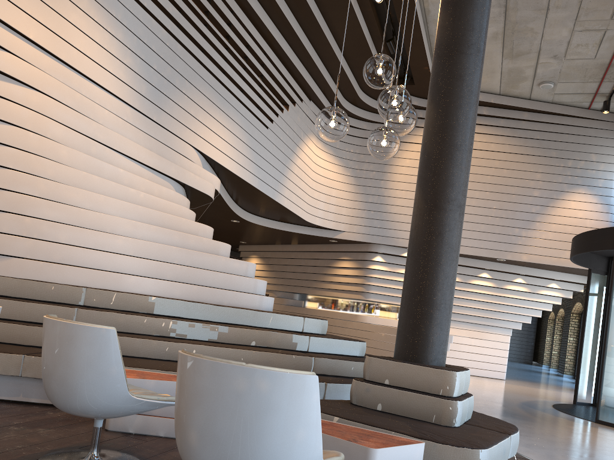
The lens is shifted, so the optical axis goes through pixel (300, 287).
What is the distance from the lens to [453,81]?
3.82m

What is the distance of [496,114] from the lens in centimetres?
1147

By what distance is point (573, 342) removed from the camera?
1804 cm

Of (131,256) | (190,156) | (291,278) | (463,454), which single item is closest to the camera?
(463,454)

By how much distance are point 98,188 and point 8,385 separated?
2.08m

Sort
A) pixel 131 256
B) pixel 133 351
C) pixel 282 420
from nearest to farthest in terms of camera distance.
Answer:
1. pixel 282 420
2. pixel 133 351
3. pixel 131 256

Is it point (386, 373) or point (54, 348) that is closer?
point (54, 348)

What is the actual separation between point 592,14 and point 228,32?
18.4 feet

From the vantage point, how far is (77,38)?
4837 mm

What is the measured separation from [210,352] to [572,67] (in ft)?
29.7

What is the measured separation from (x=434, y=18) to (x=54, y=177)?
7.03 m

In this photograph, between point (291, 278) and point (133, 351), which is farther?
point (291, 278)

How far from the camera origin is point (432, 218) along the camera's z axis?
12.4ft

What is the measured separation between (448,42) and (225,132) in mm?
4306

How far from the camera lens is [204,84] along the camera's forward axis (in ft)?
22.7

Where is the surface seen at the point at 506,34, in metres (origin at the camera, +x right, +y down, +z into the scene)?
(3.52, -4.32, 9.03)

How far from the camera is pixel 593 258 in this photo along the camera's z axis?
9.50m

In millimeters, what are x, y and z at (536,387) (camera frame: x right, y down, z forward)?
(5342, 2281, 11961)

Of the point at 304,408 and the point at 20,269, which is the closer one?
the point at 304,408

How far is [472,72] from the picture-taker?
3.83 meters

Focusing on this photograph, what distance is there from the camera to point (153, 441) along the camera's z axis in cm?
340

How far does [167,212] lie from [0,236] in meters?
1.86

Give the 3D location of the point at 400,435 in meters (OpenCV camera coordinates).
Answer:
(0.57, 0.85, 3.02)
